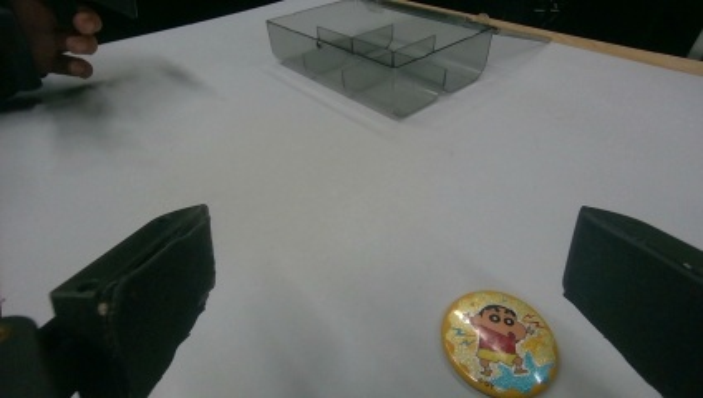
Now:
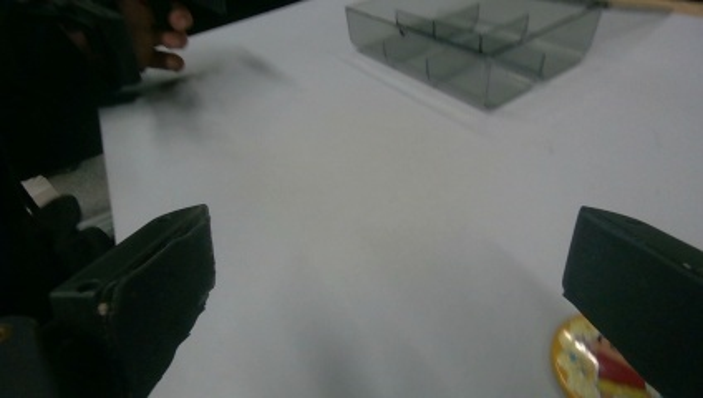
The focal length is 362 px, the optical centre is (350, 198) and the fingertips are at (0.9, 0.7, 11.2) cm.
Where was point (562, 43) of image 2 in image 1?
[462, 61]
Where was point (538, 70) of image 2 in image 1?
[441, 84]
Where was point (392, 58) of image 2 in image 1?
[311, 71]
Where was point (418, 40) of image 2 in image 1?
[335, 54]
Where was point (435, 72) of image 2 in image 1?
[351, 84]
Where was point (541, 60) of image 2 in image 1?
[443, 75]
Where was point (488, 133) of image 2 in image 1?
[399, 140]
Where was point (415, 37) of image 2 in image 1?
[332, 51]
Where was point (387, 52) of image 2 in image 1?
[306, 64]
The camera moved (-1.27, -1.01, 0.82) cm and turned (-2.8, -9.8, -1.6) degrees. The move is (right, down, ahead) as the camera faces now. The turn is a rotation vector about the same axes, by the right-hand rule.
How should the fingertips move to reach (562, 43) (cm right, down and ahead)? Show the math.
In image 1: (462, 61)
Lens distortion: small, but the point shifts too little to triangulate reliably
Depth by eye ≈ 26.7 cm
Right of the camera ≈ 15.8 cm
Down from the camera ≈ -11.5 cm
From the fingertips = (right, down, depth) - fingertips = (15.8, -11.5, 26.7) - (0.9, 0.7, 11.2) = (14.9, -12.2, 15.5) cm
Between the fingers? no
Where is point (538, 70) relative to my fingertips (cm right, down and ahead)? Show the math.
In image 1: (441, 84)
Lens distortion: small
With the camera's turn undone = (441, 84) rotated by (2.8, 9.8, 1.6) degrees = (517, 60)
Shift in x = 517 - 538 = -21 px
Pixels from centre = 517 - 350 = 167 px
Depth = (focal length * move right - pixels from centre * move ahead) / shift = (362 * (-1.27) - 167 * 0.82) / (-21) = (-459.74 - 136.94) / (-21) = -596.68 / (-21) = 28.4 cm
Right of the camera ≈ 14.8 cm
Down from the camera ≈ -10.2 cm
From the fingertips = (right, down, depth) - fingertips = (14.8, -10.2, 28.4) - (0.9, 0.7, 11.2) = (13.9, -10.9, 17.2) cm
Between the fingers? no
